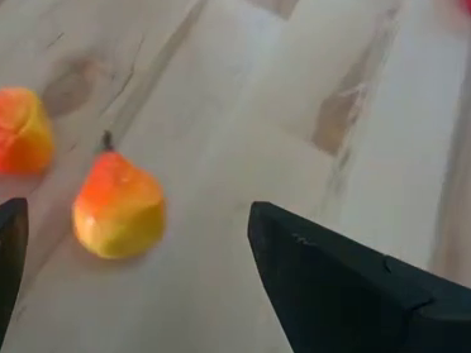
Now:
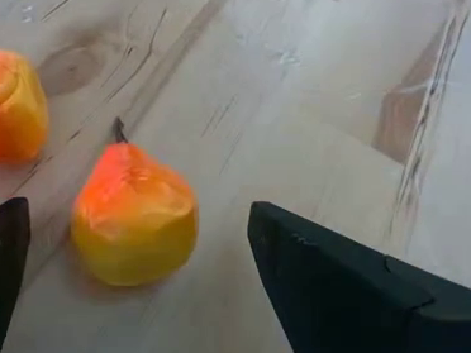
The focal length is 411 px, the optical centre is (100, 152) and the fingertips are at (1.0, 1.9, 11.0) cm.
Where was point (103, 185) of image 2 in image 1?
[96, 186]
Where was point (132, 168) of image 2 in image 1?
[118, 172]
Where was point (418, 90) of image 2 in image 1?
[351, 94]
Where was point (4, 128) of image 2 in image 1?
[21, 148]
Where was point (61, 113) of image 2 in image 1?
[61, 130]
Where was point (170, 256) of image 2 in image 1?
[147, 234]
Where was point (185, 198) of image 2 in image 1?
[156, 192]
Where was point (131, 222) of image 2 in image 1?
[117, 212]
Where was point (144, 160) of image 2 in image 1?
[127, 165]
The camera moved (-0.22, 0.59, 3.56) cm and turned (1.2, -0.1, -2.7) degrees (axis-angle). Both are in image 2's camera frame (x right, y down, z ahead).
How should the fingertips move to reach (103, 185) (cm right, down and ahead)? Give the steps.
Match in image 1: (96, 186)
Lens distortion: small
Corrected for the turn = (96, 186) rotated by (-1.2, 0.1, 2.7) degrees = (95, 194)
Disparity in y = 194 - 185 = 9 px, too small to triangulate
Depth ≈ 9.4 cm
Right of the camera = (x - centre x) × depth / focal length = (103 - 100) × 9.4 / 411 = 0.1 cm
Down from the camera = (y - centre y) × depth / focal length = (185 - 152) × 9.4 / 411 = 0.8 cm
Offset = (right, down, depth) - fingertips = (0.1, 0.8, 9.4) - (1.0, 1.9, 11.0) = (-0.9, -1.1, -1.6) cm
Between the fingers? maybe
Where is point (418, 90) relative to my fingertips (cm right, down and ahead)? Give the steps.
Match in image 1: (351, 94)
Lens distortion: small
Corrected for the turn = (351, 94) rotated by (-1.2, 0.1, 2.7) degrees = (354, 115)
Disparity in x = 354 - 418 = -64 px
Pixels from centre = 354 - 100 = 254 px
Depth = (focal length × move right - pixels from centre × move ahead) / disparity = (411 × (-0.22) - 254 × 3.56) / (-64) = (-90.42 - 904.24) / (-64) = -994.66 / (-64) = 15.5 cm
Right of the camera ≈ 12.2 cm
Down from the camera ≈ -2.4 cm
Offset = (right, down, depth) - fingertips = (12.2, -2.4, 15.5) - (1.0, 1.9, 11.0) = (11.2, -4.3, 4.5) cm
Between the fingers? no
